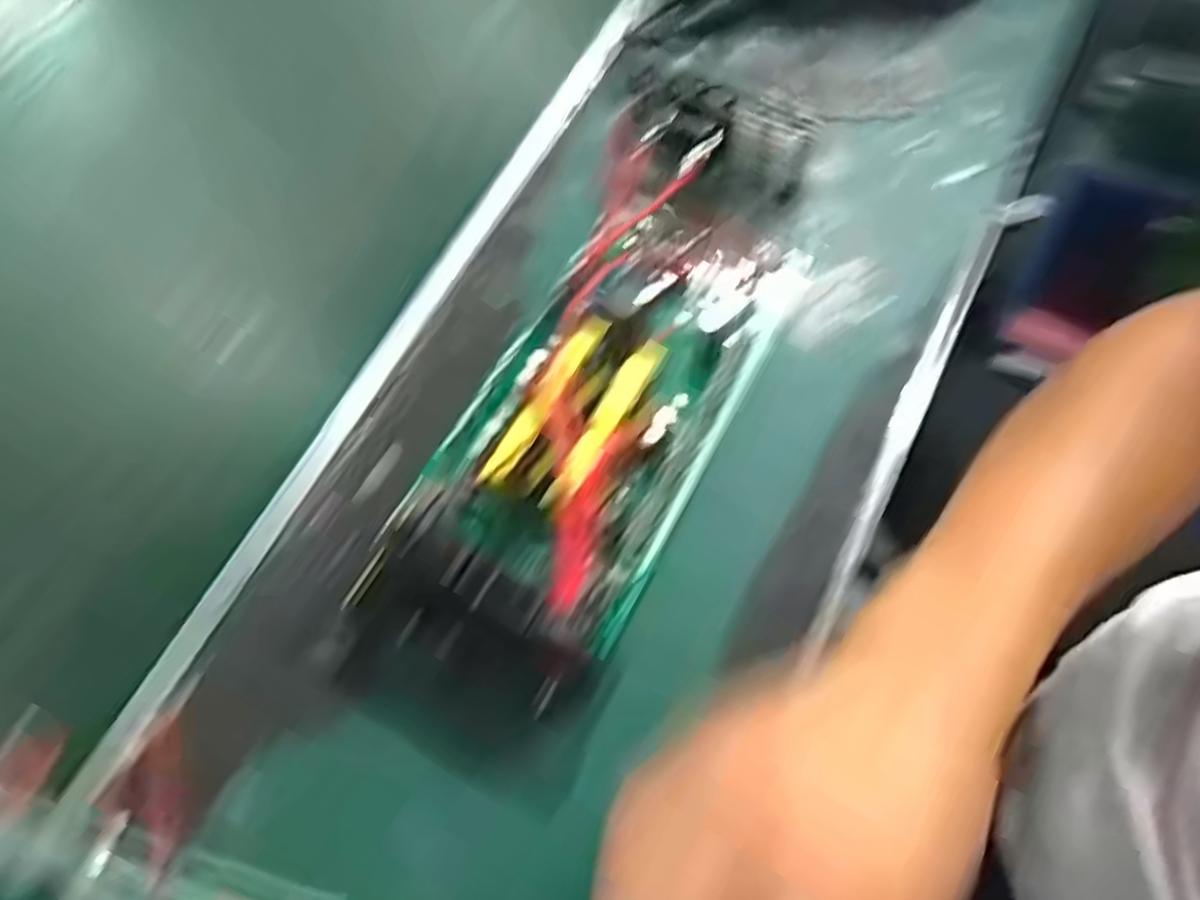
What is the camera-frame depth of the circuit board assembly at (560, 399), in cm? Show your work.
Edge pixels: (777, 91), (468, 650)
Real span across the line of sight ≈ 33.2 cm
Span in the image = sqrt((777 - 468)^2 + (650 - 91)^2) = 639 px
Focal length ≈ 760 px
Depth = focal length * real span / span in the image = 760 * 33.2 / 639 = 39.5 cm
